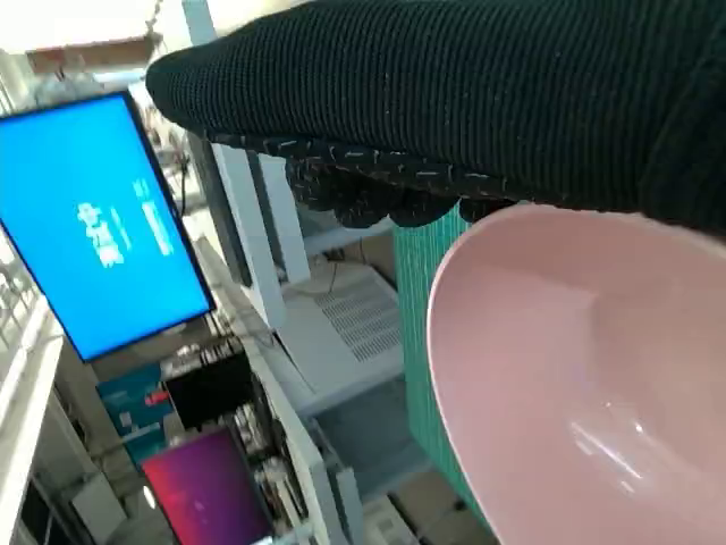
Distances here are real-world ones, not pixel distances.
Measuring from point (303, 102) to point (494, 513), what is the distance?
7.04 inches

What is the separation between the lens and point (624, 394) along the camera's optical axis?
168 millimetres

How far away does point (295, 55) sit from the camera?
7.2 centimetres

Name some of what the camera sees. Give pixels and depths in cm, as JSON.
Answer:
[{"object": "bowl", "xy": [579, 386], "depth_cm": 17.7}, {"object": "glove", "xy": [477, 103], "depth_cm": 6.2}]

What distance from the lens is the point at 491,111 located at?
0.061 m

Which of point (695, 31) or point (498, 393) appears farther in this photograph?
point (498, 393)

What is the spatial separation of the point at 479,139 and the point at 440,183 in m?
0.010

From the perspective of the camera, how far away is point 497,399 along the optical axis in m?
0.183

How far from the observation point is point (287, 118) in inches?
2.99

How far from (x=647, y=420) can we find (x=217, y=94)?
0.573 feet

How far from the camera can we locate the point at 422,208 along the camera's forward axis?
126 mm

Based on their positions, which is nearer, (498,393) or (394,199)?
(394,199)

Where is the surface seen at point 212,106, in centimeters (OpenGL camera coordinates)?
(-2.7, 2.9, -8.1)

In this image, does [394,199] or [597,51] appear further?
[394,199]

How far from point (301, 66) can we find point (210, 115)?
0.021 meters

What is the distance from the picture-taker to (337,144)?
2.94 inches

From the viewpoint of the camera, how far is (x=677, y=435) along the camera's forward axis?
0.509 feet

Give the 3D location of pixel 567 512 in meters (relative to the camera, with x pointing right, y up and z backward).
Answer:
(0.079, -0.093, -0.174)
